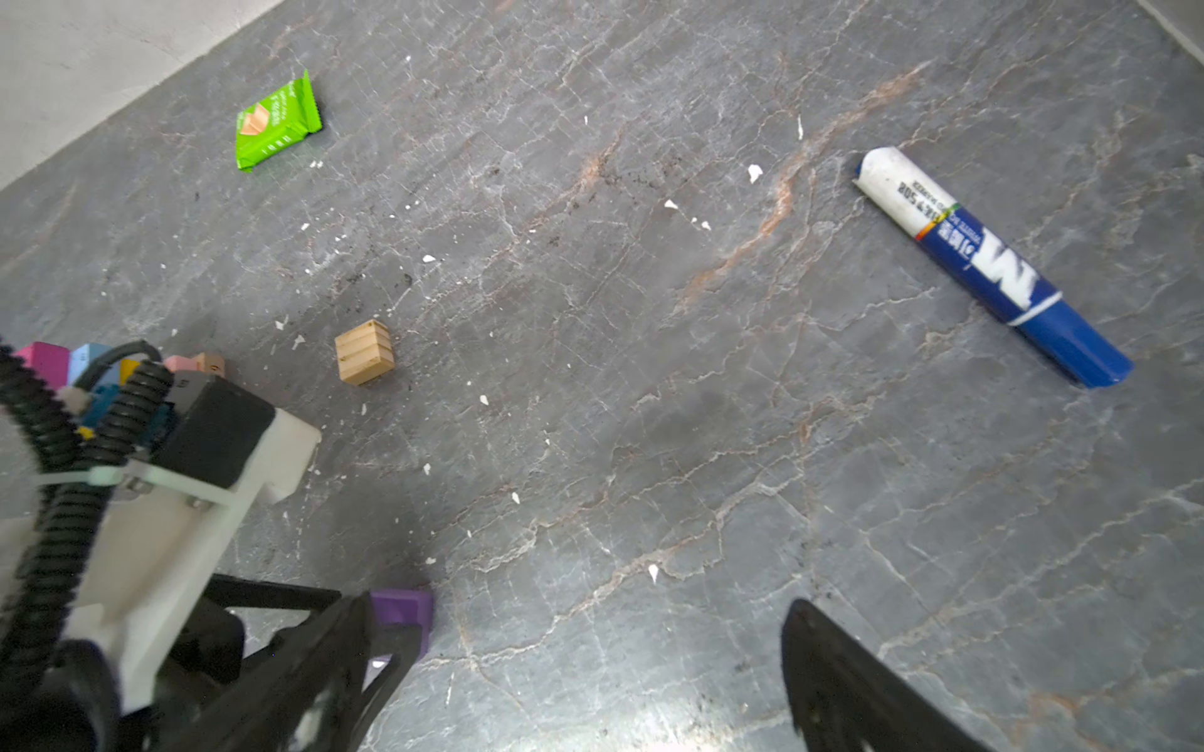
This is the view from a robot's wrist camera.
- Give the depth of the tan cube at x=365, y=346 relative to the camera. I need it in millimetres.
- ~263 millimetres
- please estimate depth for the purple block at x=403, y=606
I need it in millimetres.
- ~215 millimetres
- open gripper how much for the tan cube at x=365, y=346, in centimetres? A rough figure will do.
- ~3 centimetres
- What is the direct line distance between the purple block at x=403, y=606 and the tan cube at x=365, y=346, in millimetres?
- ~144 millimetres
